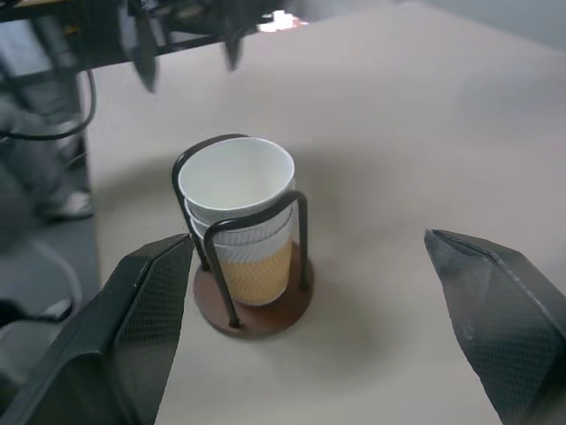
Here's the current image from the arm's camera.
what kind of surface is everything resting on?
a plain, pale tabletop
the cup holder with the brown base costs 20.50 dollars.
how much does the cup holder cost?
20.50 dollars
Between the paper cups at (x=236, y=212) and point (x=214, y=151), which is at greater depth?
point (x=214, y=151)
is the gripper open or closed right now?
it's open
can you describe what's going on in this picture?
a stack of white and tan paper cups sits in a holder with a round brown base and dark curved rails, on a pale tabletop. two dark gripper fingers reach in from the lower left and right. the background is blurry, with some dark shapes and a cable off to the left.
